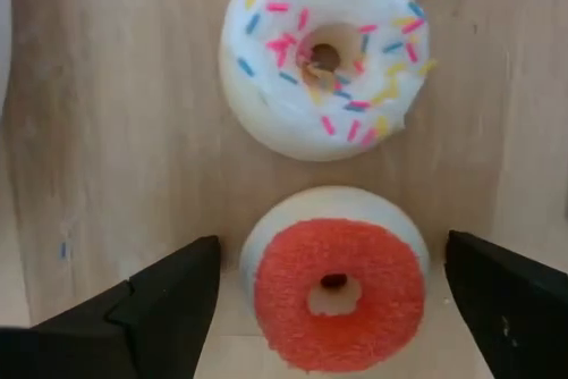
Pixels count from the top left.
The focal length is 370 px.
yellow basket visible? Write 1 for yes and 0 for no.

0

The white sprinkled donut at x=324, y=60: nearer than 8.9 cm to the end effector's fingertips? Write 1 for yes and 0 for no.

1

